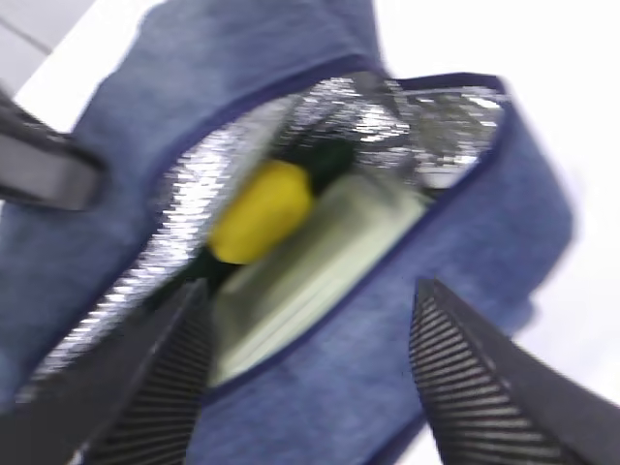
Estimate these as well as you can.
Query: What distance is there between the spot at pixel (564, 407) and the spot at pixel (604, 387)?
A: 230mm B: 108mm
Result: A
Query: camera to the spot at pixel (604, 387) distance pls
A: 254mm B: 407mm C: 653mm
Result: A
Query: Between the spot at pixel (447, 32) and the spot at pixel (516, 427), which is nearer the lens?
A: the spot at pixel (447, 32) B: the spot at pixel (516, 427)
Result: B
